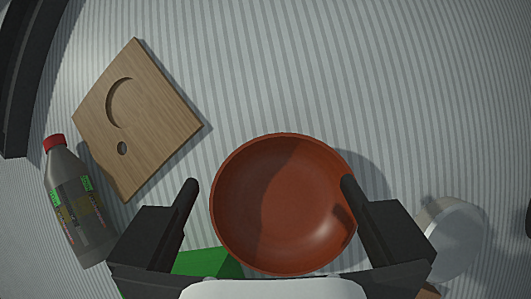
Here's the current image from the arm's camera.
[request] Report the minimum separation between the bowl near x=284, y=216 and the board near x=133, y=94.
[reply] approximately 45 mm
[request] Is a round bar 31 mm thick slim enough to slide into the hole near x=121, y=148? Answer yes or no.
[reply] no
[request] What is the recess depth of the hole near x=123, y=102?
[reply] approximately 5 mm
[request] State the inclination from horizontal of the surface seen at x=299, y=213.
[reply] approximately 0 degrees
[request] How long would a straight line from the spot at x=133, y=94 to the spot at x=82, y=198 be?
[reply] approximately 121 mm
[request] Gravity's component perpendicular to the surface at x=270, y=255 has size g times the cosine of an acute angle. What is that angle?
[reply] approximately 50 degrees
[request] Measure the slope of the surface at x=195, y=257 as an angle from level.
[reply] approximately 90 degrees
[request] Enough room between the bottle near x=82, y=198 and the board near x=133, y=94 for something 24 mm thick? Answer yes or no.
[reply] no
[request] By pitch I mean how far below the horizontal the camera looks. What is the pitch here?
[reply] approximately 83 degrees
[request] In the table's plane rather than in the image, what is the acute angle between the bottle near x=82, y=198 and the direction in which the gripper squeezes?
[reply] approximately 64 degrees
